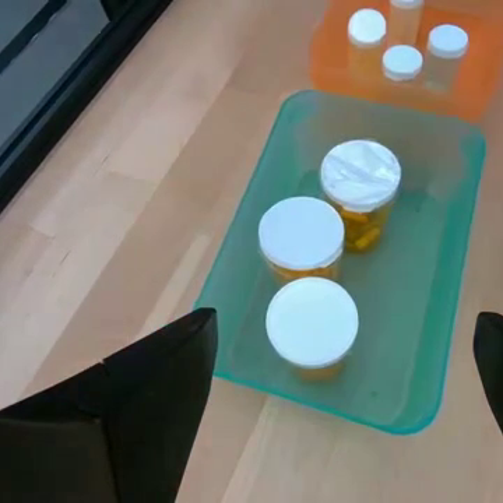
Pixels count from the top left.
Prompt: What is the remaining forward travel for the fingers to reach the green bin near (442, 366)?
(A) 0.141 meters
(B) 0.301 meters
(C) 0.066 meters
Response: A

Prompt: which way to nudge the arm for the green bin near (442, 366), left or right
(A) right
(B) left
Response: A

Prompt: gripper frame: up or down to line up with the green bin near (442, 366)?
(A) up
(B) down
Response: B

